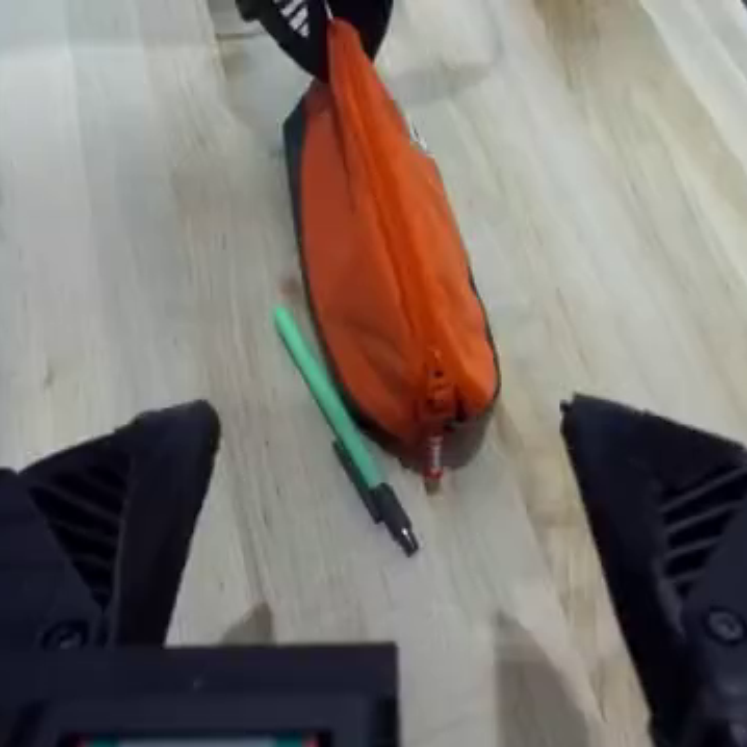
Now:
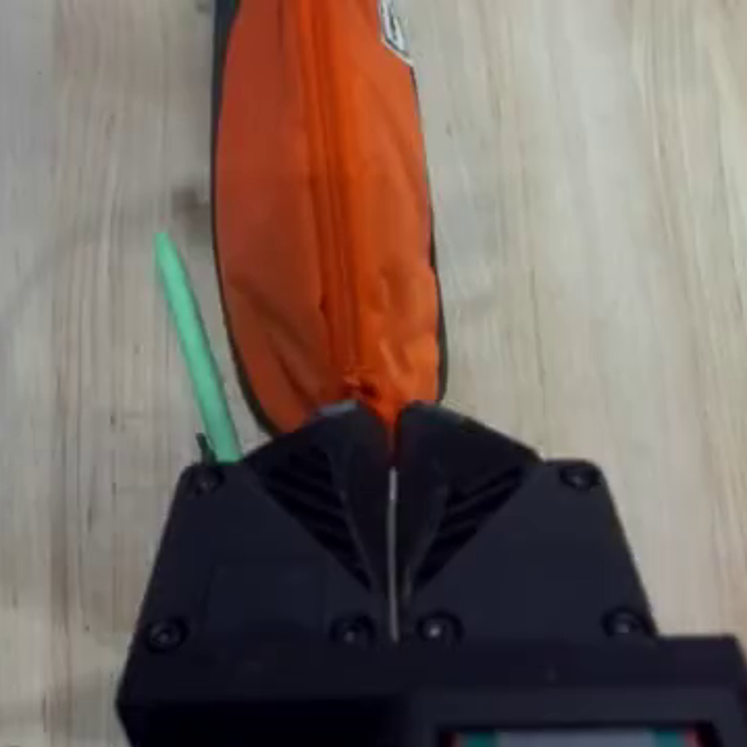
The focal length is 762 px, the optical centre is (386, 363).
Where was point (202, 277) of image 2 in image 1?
[312, 334]
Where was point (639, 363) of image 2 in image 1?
[659, 341]
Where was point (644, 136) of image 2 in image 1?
[616, 181]
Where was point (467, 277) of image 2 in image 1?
[508, 302]
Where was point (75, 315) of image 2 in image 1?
[225, 375]
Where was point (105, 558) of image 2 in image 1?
[282, 546]
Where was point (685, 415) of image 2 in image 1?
[706, 373]
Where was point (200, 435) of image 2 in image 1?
[335, 445]
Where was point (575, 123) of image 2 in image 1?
[561, 182]
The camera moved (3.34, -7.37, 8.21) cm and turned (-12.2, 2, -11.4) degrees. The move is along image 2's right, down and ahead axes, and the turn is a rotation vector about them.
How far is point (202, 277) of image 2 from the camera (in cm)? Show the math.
Same point in image 1: (312, 334)
Lens distortion: small
With the camera's turn undone = (312, 334) rotated by (12.2, -2, 11.4) degrees = (306, 151)
Disparity in y = 151 - 277 = -126 px
Pixels from centre = 151 - 363 = -212 px
Depth = (focal length * move down - pixels from centre * move ahead) / disparity = (762 * (-7.37) - (-212) * 8.21) / (-126) = (-5615.94 - (-1740.52)) / (-126) = -3875.42 / (-126) = 30.8 cm
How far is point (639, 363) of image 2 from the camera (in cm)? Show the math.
Same point in image 1: (659, 341)
Lens distortion: small
With the camera's turn undone = (659, 341) rotated by (12.2, -2, 11.4) degrees = (650, 231)
Disparity in y = 231 - 363 = -132 px
Pixels from centre = 231 - 363 = -132 px
Depth = (focal length * move down - pixels from centre * move ahead) / disparity = (762 * (-7.37) - (-132) * 8.21) / (-132) = (-5615.94 - (-1083.72)) / (-132) = -4532.22 / (-132) = 34.3 cm
